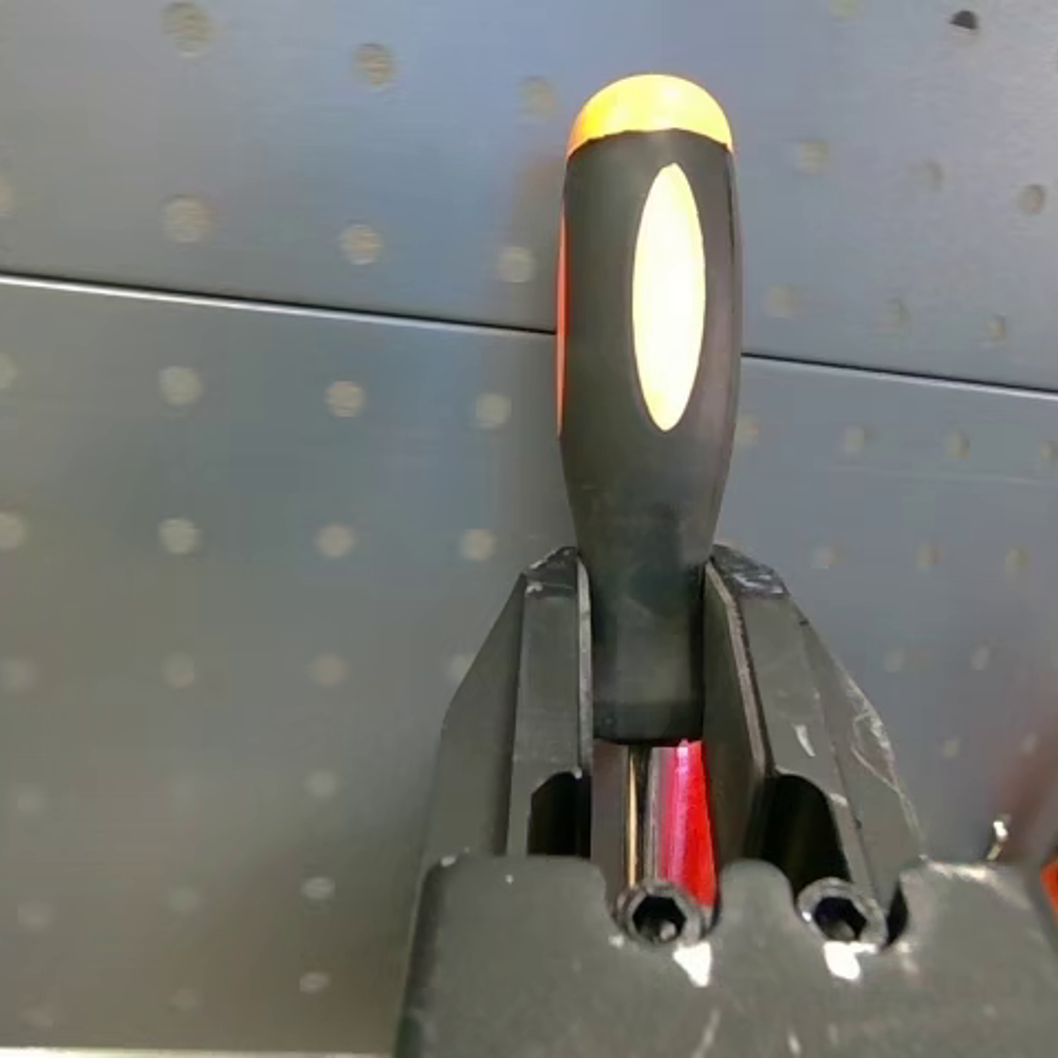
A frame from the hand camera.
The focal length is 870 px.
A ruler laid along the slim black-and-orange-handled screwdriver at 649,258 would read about 3.3 in.
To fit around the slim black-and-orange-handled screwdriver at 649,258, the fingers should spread 0.9 in.
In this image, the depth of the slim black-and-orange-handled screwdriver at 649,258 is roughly 4.2 in.
